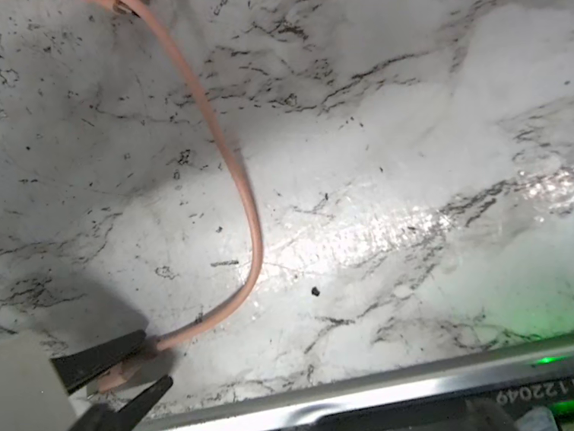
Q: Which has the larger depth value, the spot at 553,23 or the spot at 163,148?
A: the spot at 163,148
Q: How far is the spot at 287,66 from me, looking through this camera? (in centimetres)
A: 17.6 centimeters
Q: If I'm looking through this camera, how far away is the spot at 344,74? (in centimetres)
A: 17.2 centimeters
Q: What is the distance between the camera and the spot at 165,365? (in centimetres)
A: 22.8 centimeters
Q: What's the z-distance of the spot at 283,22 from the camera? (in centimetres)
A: 17.1 centimeters
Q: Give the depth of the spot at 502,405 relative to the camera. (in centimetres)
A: 19.1 centimeters
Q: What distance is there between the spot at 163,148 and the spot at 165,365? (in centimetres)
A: 8.9 centimeters
